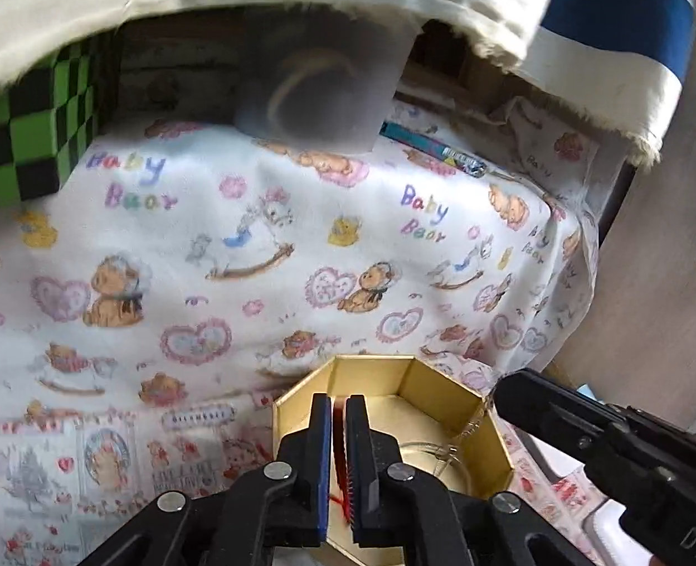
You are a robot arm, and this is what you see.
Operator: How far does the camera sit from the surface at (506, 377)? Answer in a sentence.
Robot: I'd estimate 0.112 m.
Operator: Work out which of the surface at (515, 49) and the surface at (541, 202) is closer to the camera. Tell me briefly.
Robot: The surface at (515, 49), by the look of it.
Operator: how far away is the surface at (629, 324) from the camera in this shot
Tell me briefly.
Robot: 0.252 m, roughly.
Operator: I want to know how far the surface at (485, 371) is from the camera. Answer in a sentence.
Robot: I'd estimate 0.267 m.
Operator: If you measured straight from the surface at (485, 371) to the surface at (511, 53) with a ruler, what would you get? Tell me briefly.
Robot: Estimated: 0.250 m.
